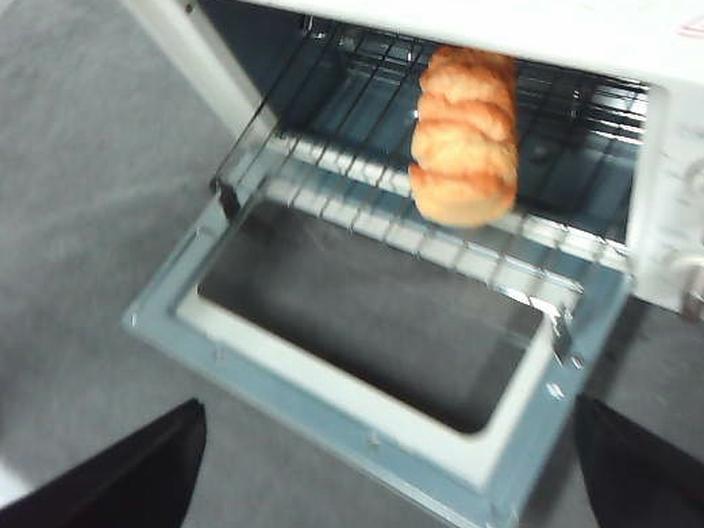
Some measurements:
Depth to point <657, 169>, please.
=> About 230 mm from the camera.
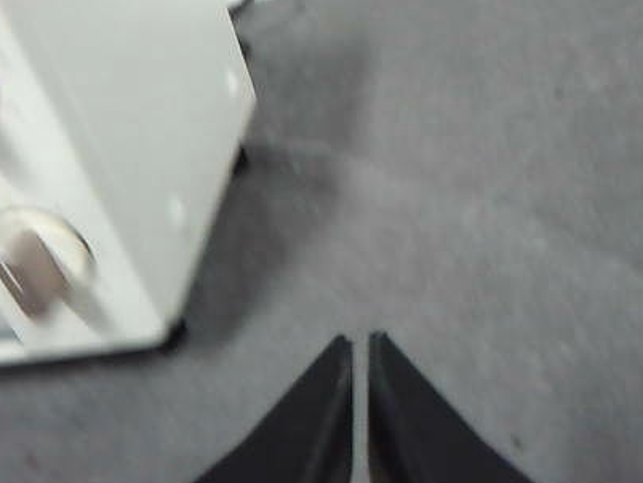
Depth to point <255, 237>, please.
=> About 387 mm from the camera.
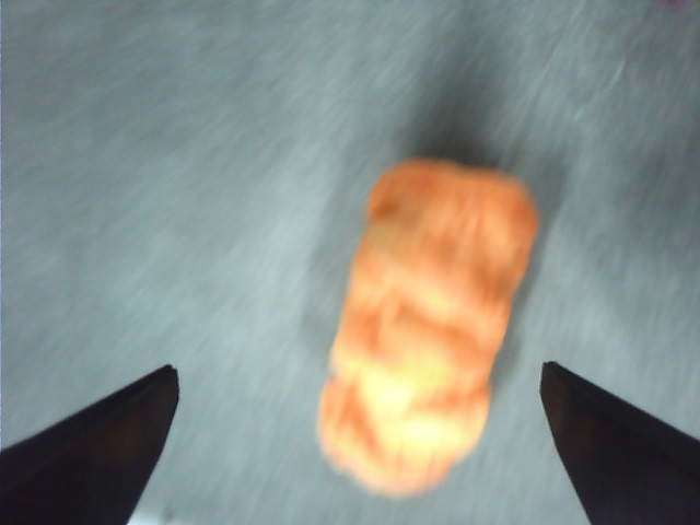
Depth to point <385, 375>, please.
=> About 157 mm from the camera.
